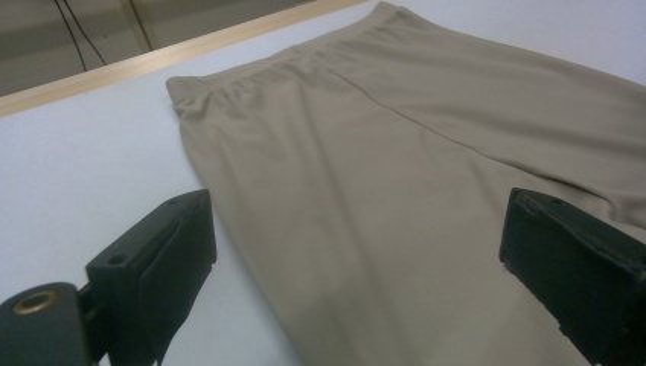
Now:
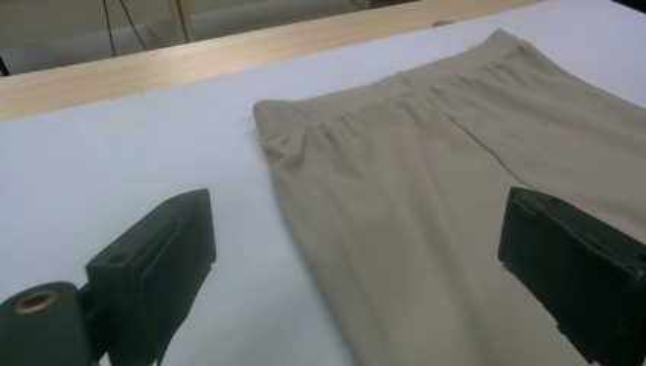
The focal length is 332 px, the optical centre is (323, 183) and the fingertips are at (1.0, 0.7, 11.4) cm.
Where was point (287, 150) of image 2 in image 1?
[190, 108]
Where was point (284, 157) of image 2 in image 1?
[185, 112]
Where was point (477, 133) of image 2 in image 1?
[351, 78]
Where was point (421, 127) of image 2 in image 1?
[305, 80]
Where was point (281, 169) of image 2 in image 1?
[186, 122]
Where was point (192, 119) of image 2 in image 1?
[122, 103]
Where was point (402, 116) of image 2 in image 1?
[289, 75]
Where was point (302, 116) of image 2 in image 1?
[206, 85]
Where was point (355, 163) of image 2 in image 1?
[246, 111]
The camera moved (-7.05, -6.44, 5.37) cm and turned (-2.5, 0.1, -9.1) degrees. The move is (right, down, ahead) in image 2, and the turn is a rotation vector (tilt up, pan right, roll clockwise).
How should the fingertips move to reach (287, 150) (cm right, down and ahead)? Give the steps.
Match in image 1: (190, 108)
Lens distortion: small
Without the rotation = (190, 108) rotated by (2.5, -0.1, 9.1) degrees = (203, 72)
Shift in x = 203 - 287 = -84 px
Pixels from centre = 203 - 323 = -120 px
Depth = (focal length * move right - pixels from centre * move ahead) / shift = (332 * (-7.05) - (-120) * 5.37) / (-84) = (-2340.6 - (-644.4)) / (-84) = -1696.2 / (-84) = 20.2 cm
Right of the camera = (x - centre x) * depth / focal length = (287 - 323) * 20.2 / 332 = -2.2 cm
Down from the camera = (y - centre y) * depth / focal length = (150 - 183) * 20.2 / 332 = -2.0 cm
From the fingertips = (right, down, depth) - fingertips = (-2.2, -2.0, 20.2) - (1.0, 0.7, 11.4) = (-3.2, -2.7, 8.8) cm
Between the fingers? no
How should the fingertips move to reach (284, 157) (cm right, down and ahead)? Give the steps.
Match in image 1: (185, 112)
Lens distortion: small
Without the rotation = (185, 112) rotated by (2.5, -0.1, 9.1) degrees = (197, 75)
Shift in x = 197 - 284 = -87 px
Pixels from centre = 197 - 323 = -126 px
Depth = (focal length * move right - pixels from centre * move ahead) / shift = (332 * (-7.05) - (-126) * 5.37) / (-87) = (-2340.6 - (-676.62)) / (-87) = -1663.98 / (-87) = 19.1 cm
Right of the camera = (x - centre x) * depth / focal length = (284 - 323) * 19.1 / 332 = -2.2 cm
Down from the camera = (y - centre y) * depth / focal length = (157 - 183) * 19.1 / 332 = -1.5 cm
From the fingertips = (right, down, depth) - fingertips = (-2.2, -1.5, 19.1) - (1.0, 0.7, 11.4) = (-3.2, -2.2, 7.7) cm
Between the fingers? no
